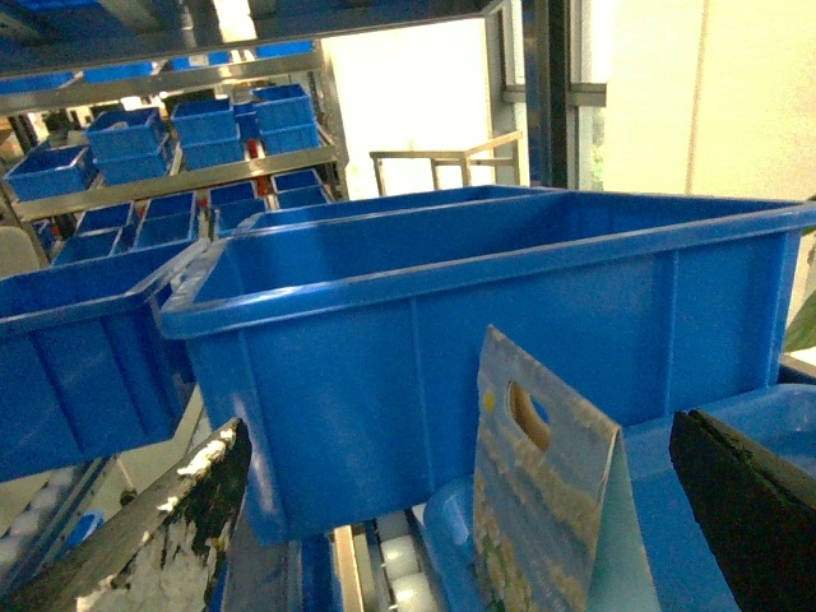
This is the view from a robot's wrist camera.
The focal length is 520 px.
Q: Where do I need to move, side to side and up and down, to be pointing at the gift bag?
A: Right 4.5 cm, then down 10.8 cm.
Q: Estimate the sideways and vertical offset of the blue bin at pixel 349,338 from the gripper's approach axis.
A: Left 5.0 cm, then down 9.7 cm.
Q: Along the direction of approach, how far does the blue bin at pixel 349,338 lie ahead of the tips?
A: Approximately 18.2 cm.
